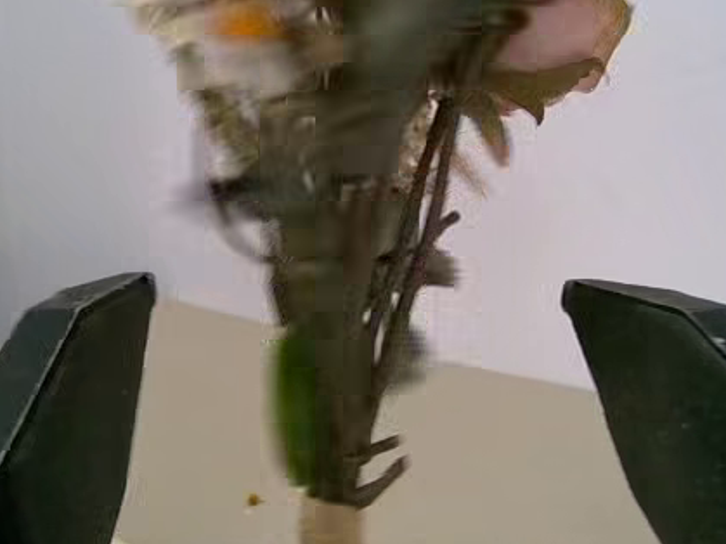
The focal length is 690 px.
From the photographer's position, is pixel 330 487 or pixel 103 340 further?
pixel 330 487

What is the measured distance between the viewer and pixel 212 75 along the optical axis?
85 mm

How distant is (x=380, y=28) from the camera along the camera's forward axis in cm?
8.1

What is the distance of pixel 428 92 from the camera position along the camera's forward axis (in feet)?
0.287

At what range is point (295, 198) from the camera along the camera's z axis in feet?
0.296

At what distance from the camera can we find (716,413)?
0.246ft

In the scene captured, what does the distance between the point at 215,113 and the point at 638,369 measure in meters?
0.064

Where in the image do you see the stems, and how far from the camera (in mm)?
(359, 317), 99 mm

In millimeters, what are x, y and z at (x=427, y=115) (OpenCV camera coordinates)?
(8, -21, 89)

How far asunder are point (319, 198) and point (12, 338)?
0.133 ft

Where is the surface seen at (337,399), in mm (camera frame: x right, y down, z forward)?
(-4, 19, 103)

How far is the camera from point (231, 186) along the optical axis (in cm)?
9.5

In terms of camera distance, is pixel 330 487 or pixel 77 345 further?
pixel 330 487

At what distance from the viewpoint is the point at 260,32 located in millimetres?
82

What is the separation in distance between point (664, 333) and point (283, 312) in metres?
0.049

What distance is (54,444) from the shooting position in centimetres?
6.4
